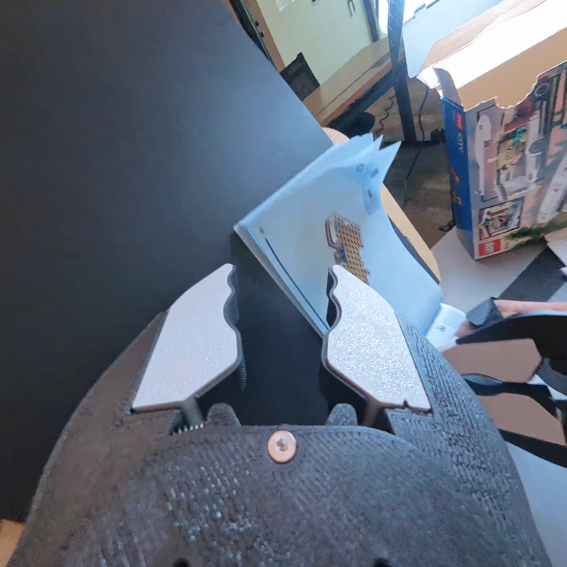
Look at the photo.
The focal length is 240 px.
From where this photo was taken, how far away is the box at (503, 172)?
about 31.7 cm
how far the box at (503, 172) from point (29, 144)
about 46.5 cm
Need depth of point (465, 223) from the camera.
about 40.3 cm
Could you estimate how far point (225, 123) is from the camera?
about 15.1 cm
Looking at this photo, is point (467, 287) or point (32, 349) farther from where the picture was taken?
point (467, 287)
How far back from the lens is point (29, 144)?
about 10.5 cm
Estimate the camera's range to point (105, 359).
about 11.5 cm
